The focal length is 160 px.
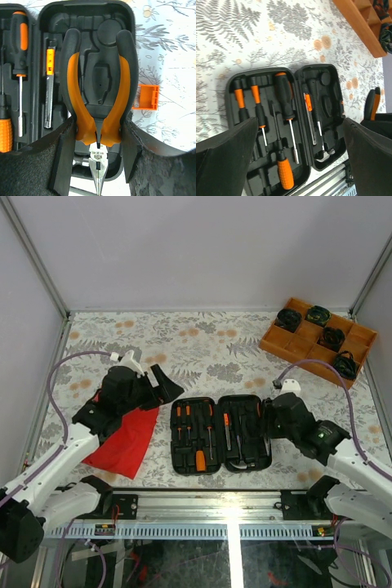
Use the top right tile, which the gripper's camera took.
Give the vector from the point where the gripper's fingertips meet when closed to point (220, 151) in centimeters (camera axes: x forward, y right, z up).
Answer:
(-6.4, -4.4, -0.7)

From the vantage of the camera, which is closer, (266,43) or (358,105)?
(266,43)

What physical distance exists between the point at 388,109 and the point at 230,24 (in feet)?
2.402

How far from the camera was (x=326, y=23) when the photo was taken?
0.455m

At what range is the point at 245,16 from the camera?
0.309 m

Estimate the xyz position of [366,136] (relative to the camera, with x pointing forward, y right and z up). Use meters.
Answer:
(0.094, 0.044, -0.024)

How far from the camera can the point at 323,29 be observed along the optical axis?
1.456 feet

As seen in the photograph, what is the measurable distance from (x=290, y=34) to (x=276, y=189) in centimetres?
33.8

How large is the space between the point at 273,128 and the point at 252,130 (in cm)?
17.5

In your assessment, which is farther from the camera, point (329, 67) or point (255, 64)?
point (329, 67)

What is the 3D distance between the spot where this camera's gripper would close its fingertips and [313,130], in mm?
233

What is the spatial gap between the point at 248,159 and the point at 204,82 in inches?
7.42

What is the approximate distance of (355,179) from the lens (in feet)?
0.371

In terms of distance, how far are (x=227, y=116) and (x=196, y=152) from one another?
7.86 inches

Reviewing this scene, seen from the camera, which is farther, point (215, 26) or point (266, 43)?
point (266, 43)

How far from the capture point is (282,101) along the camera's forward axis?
0.321 m

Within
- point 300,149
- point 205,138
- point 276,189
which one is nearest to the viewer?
point 205,138

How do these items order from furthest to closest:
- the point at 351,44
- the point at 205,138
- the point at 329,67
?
the point at 351,44 → the point at 329,67 → the point at 205,138

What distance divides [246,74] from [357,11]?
0.404 metres

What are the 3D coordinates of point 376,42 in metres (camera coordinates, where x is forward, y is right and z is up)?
(0.556, 0.297, 0.200)

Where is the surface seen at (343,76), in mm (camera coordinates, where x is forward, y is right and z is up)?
(495, 156, 69)

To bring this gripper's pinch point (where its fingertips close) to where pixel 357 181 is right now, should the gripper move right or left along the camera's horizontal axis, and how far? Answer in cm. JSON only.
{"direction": "right", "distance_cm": 3.9}

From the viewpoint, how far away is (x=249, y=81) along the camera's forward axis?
283 millimetres

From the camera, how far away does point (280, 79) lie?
315 millimetres

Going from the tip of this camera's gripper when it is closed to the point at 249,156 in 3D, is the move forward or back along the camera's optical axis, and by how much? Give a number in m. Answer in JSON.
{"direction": "back", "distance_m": 0.020}

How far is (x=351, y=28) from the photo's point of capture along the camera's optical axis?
53.4cm

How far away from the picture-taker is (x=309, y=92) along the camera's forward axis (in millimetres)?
376
